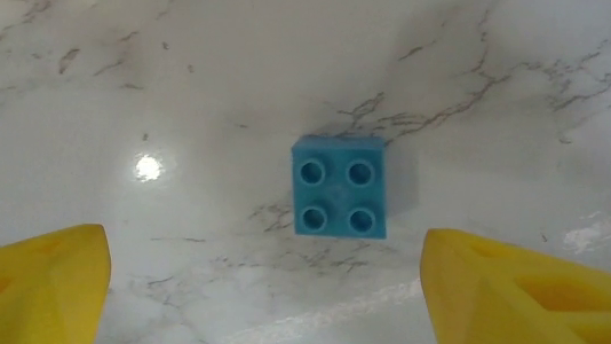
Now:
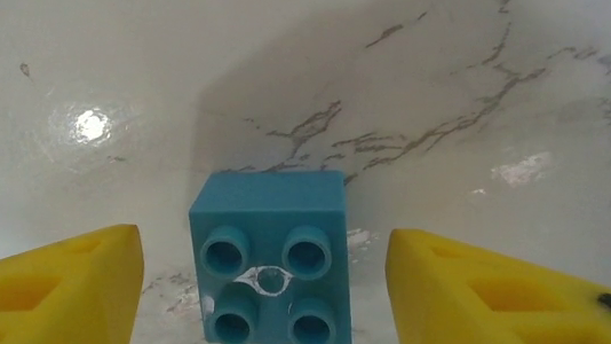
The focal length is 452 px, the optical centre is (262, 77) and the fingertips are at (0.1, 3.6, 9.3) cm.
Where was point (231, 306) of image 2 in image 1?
[314, 204]
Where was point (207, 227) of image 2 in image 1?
[302, 158]
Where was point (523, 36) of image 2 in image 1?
[495, 55]
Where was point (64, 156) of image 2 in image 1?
[208, 125]
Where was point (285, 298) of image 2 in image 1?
[346, 200]
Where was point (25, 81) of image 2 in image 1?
[189, 77]
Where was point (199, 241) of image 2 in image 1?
[297, 164]
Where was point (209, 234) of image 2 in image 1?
[303, 160]
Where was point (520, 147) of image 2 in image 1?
[497, 124]
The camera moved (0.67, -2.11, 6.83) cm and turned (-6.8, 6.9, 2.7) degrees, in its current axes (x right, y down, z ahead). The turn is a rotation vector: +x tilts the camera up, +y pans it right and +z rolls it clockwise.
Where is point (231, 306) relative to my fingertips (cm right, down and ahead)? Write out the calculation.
Same point in image 1: (314, 204)
Lens distortion: small
Corrected for the turn = (314, 204) rotated by (6.8, -6.9, -2.7) degrees = (263, 146)
Shift in y = 146 - 306 = -160 px
Pixels from centre = 146 - 77 = 69 px
Depth = (focal length * move down - pixels from centre * move ahead) / shift = (452 * (-2.11) - 69 * 6.83) / (-160) = (-953.72 - 471.27) / (-160) = -1424.99 / (-160) = 8.9 cm
Right of the camera = (x - centre x) * depth / focal length = (231 - 262) * 8.9 / 452 = -0.6 cm
Down from the camera = (y - centre y) * depth / focal length = (306 - 77) * 8.9 / 452 = 4.5 cm
Offset = (right, down, depth) - fingertips = (-0.6, 4.5, 8.9) - (0.1, 3.6, 9.3) = (-0.7, 0.9, -0.4) cm
Between the fingers? yes
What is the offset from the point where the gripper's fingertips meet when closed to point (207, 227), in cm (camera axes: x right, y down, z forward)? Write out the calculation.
Same point in image 1: (302, 158)
Lens distortion: small
Corrected for the turn = (302, 158) rotated by (6.8, -6.9, -2.7) degrees = (250, 103)
Shift in y = 103 - 227 = -124 px
Pixels from centre = 103 - 77 = 26 px
Depth = (focal length * move down - pixels from centre * move ahead) / shift = (452 * (-2.11) - 26 * 6.83) / (-124) = (-953.72 - 177.58) / (-124) = -1131.3 / (-124) = 9.1 cm
Right of the camera = (x - centre x) * depth / focal length = (207 - 262) * 9.1 / 452 = -1.1 cm
Down from the camera = (y - centre y) * depth / focal length = (227 - 77) * 9.1 / 452 = 3.0 cm
Offset = (right, down, depth) - fingertips = (-1.1, 3.0, 9.1) - (0.1, 3.6, 9.3) = (-1.2, -0.6, -0.2) cm
Between the fingers? yes
